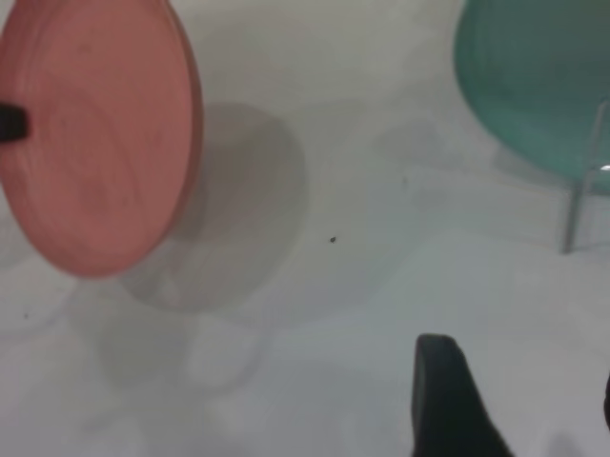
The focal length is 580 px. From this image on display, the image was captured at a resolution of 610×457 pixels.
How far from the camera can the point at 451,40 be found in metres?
0.453

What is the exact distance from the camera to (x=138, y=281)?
1.573 ft

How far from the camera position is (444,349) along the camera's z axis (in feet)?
0.379

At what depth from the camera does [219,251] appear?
457 mm

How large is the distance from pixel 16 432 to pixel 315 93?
1.206 ft

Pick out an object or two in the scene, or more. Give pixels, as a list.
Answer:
- pink plate (96, 132)

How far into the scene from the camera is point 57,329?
49.5 centimetres

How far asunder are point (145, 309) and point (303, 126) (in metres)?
0.196

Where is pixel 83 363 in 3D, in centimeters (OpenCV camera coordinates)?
(-17.3, 10.4, 46.8)

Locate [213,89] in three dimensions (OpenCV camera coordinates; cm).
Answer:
(-8.0, -13.5, 54.2)

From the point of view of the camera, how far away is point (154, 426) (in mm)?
415

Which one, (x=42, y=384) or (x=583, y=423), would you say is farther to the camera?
(x=42, y=384)

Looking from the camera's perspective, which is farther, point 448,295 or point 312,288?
point 312,288

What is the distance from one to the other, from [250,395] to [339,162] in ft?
0.606

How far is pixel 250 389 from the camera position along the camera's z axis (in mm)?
395

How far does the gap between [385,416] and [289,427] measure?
0.209 ft

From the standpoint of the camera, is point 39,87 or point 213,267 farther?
point 213,267

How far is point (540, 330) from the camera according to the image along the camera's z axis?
1.096ft
